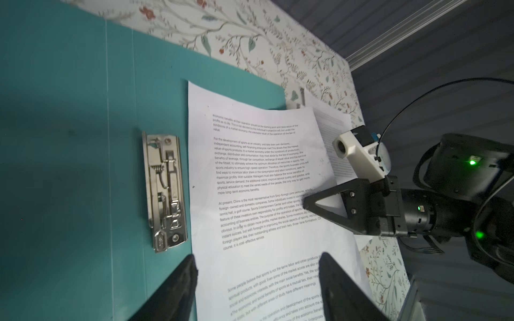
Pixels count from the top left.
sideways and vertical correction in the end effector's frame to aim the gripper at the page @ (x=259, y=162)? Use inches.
Go 0.3 in right and 1.1 in down.
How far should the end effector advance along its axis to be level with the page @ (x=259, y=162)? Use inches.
The page @ (x=259, y=162): 6.5 in.
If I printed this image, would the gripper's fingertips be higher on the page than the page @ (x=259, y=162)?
No.
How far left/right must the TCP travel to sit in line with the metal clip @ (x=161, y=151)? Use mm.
Around 90 mm left.
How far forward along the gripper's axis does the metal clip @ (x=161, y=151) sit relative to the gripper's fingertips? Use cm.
9.9 cm along the approach axis.
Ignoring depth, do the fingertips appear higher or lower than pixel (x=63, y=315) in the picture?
The fingertips are higher in the picture.
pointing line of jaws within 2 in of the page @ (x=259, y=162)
Yes
